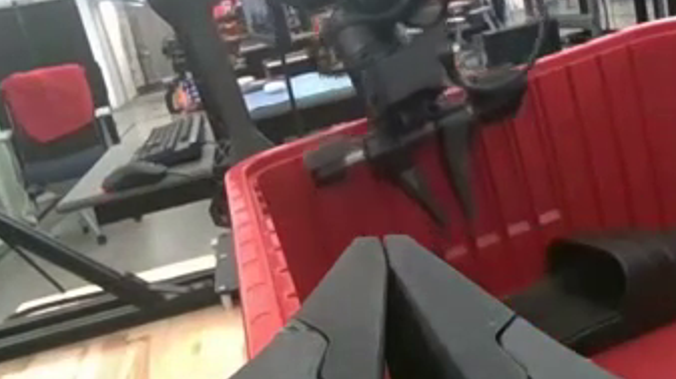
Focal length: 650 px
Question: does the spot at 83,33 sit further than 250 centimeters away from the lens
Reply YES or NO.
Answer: YES.

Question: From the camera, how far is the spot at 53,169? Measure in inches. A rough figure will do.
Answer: 179 inches.

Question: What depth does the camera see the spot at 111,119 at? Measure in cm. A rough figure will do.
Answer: 478 centimeters.

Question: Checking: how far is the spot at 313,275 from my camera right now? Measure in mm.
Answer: 571 millimeters.

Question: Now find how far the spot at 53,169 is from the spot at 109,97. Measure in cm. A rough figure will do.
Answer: 80 centimeters.

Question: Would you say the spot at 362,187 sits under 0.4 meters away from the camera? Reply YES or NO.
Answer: NO.

